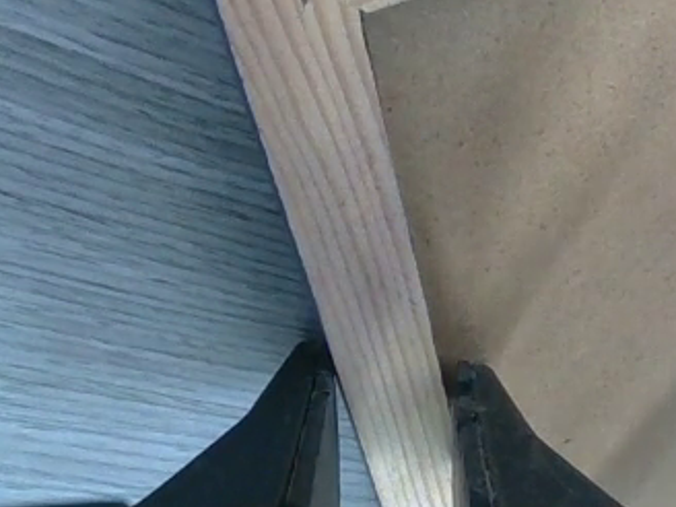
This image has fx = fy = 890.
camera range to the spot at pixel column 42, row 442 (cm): 14.6
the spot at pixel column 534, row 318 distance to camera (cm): 15.3
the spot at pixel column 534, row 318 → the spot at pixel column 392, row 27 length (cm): 6.1
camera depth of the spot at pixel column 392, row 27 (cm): 11.7
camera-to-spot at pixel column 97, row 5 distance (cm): 11.3
